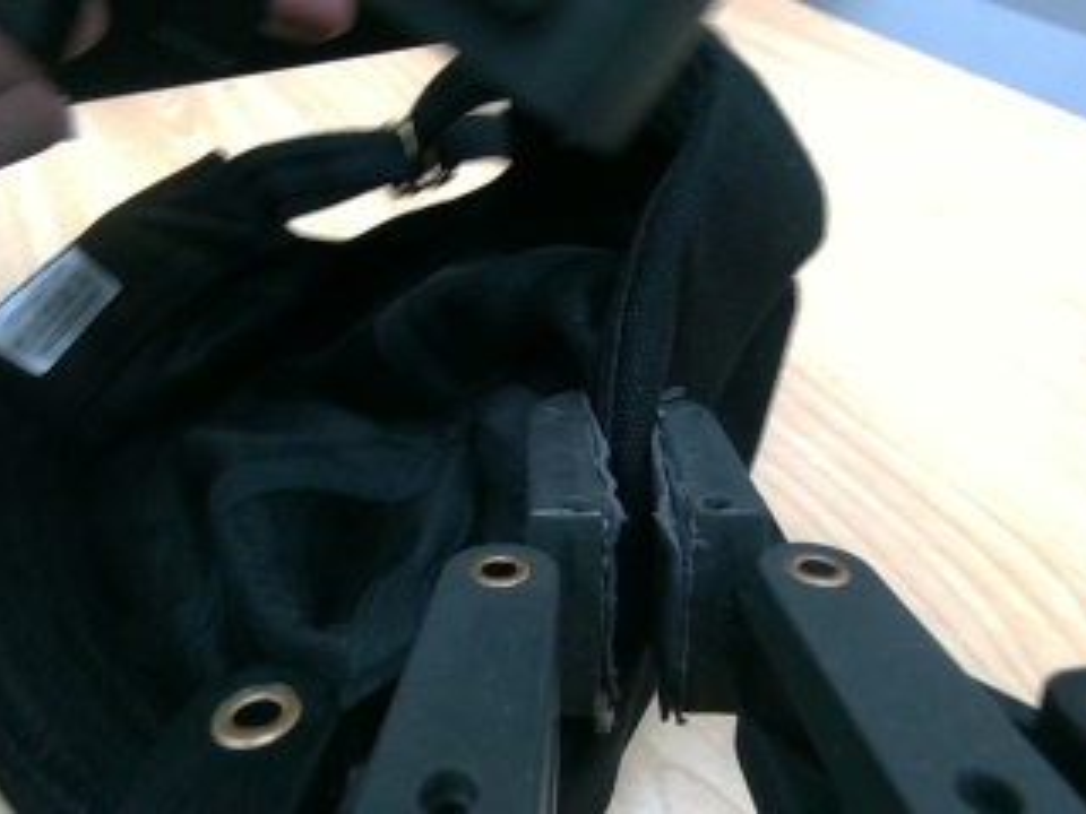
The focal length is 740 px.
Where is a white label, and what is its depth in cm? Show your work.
Location: (45, 310)
Edges: (3, 359), (91, 260)
Apparent size = sqrt((91 - 3)^2 + (359 - 260)^2) = 132 px
True size ≈ 3.1 cm
Distance from the camera = focal length * true size / apparent size = 740 * 3.1 / 132 = 17.4 cm
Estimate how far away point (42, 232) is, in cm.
29.0
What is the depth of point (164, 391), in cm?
19.7
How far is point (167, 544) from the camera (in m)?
0.18
